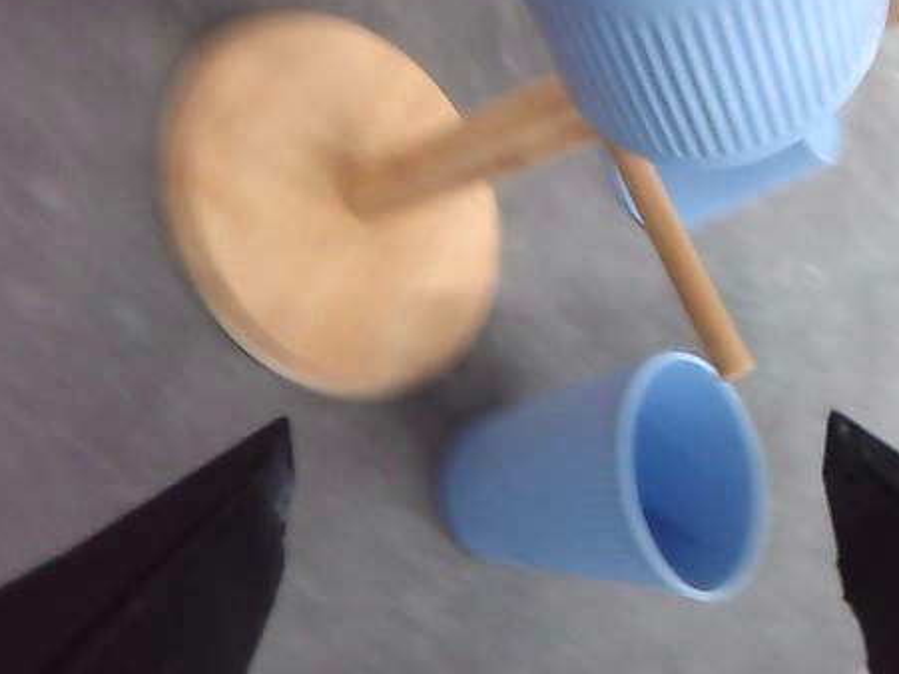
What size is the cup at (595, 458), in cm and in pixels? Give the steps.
Real span ≈ 12.7 cm
Edge pixels: (460, 433), (766, 490)
Span in the image = sqrt((766 - 460)^2 + (490 - 433)^2) = 311 px
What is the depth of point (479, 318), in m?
0.396
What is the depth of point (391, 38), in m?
0.417
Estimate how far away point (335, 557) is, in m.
0.330
